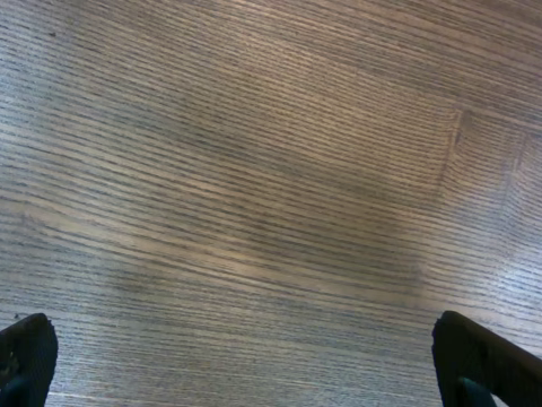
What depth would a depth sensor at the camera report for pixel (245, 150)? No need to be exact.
6 inches
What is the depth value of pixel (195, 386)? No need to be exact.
6 inches
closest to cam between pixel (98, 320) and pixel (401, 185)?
pixel (98, 320)
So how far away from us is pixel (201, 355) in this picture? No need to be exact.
6 inches
